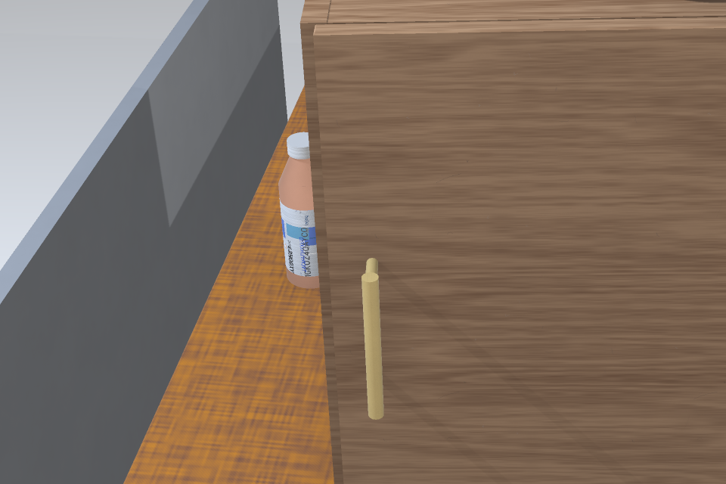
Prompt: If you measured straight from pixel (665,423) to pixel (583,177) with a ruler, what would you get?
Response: 21.8 centimetres

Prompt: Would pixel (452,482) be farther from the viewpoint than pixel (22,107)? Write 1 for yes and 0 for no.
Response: 0

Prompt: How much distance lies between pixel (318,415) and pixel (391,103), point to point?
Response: 41.0 centimetres

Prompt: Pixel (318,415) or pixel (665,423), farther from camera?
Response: pixel (318,415)

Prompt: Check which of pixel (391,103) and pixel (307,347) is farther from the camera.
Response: pixel (307,347)

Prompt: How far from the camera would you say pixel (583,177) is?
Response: 74.3 centimetres

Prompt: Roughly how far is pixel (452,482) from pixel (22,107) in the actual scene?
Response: 258.1 centimetres

